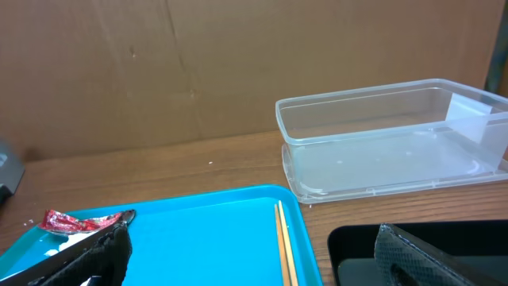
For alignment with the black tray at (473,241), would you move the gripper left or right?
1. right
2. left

1

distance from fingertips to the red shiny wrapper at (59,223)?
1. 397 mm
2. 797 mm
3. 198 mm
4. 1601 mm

1

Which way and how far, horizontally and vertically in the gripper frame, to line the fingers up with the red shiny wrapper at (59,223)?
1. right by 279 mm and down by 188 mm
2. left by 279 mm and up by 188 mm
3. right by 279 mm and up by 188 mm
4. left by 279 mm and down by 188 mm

4

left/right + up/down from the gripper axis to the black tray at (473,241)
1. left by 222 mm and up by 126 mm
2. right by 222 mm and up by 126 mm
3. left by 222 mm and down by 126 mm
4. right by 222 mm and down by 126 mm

4

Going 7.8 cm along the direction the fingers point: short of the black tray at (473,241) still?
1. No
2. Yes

2

